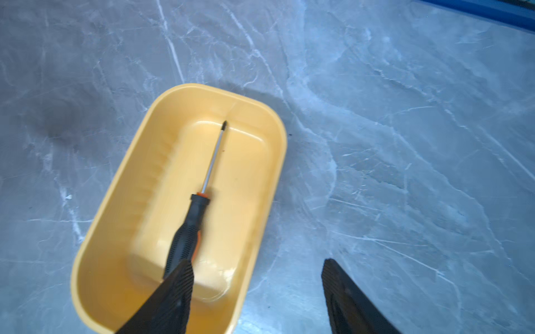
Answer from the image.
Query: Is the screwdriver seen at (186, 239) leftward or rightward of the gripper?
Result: left
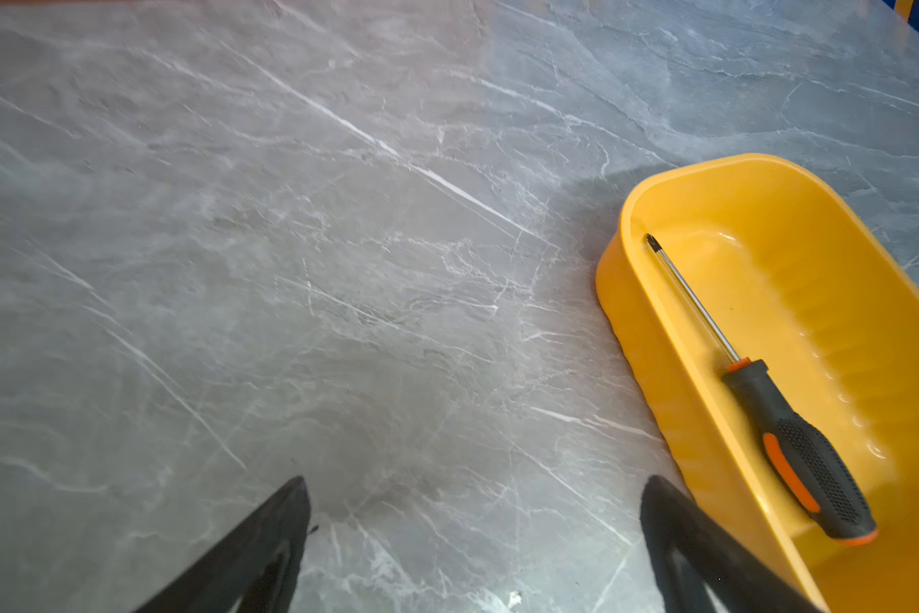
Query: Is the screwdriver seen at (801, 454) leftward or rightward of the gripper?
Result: right
